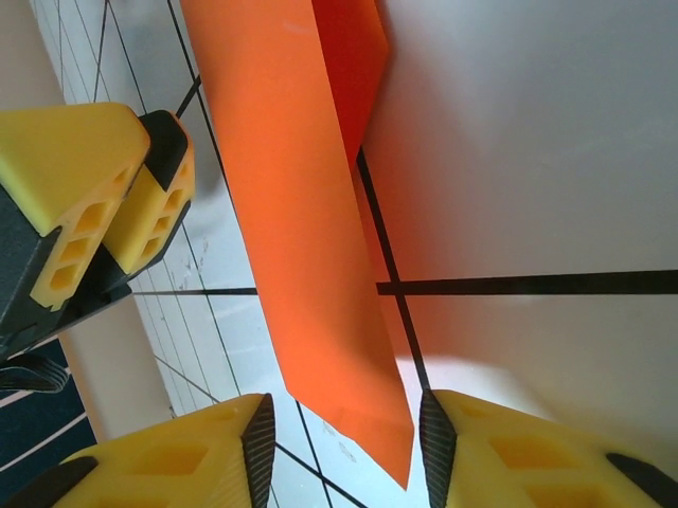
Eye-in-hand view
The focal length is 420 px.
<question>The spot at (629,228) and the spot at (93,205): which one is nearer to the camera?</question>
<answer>The spot at (629,228)</answer>
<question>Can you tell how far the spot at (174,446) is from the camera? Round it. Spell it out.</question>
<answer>Three inches</answer>
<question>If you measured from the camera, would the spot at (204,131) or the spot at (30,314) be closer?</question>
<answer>The spot at (30,314)</answer>
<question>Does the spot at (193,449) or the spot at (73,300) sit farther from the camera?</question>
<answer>The spot at (73,300)</answer>
